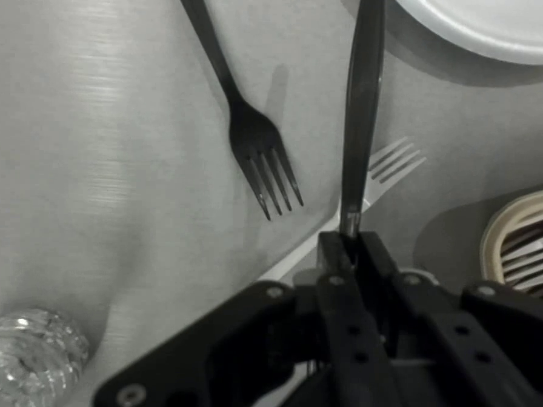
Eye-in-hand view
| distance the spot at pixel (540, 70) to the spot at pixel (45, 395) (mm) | 323 |
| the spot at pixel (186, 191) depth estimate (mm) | 255 |
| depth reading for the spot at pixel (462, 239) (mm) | 273 |
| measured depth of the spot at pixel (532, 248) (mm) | 253 |
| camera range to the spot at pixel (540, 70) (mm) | 245 |
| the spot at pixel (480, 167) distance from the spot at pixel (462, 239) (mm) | 45 |
